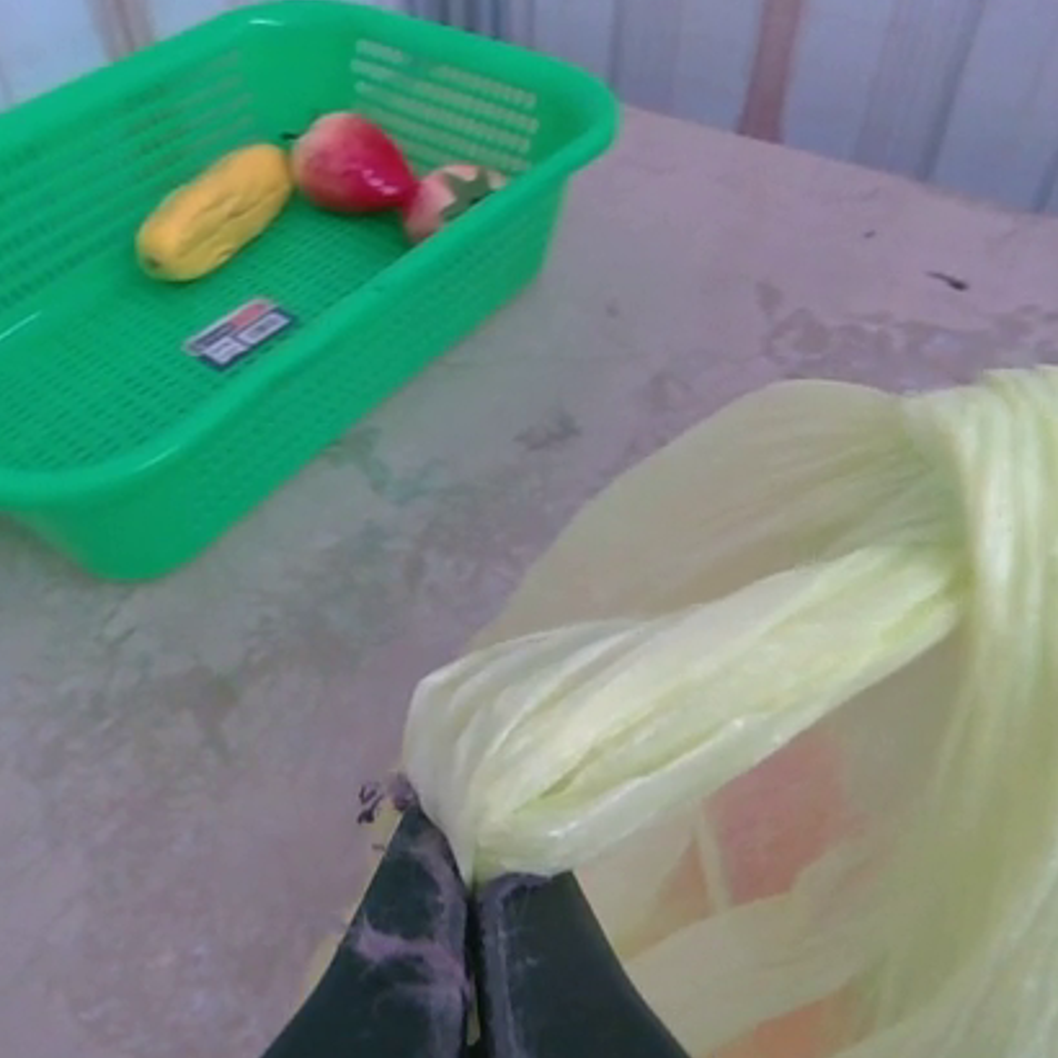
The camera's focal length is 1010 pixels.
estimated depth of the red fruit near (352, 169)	57.6 cm
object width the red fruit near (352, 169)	6.4 cm
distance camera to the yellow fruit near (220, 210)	55.0 cm
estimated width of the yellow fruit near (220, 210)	4.4 cm
